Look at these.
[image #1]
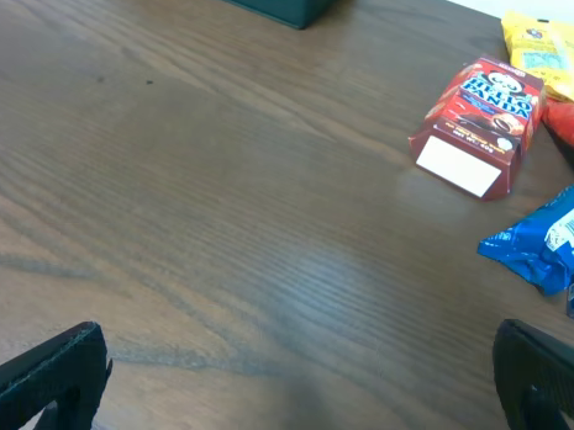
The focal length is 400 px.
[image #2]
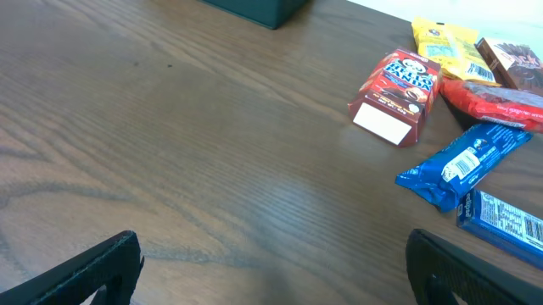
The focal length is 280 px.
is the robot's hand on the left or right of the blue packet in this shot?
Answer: Left
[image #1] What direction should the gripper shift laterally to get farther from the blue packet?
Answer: Left
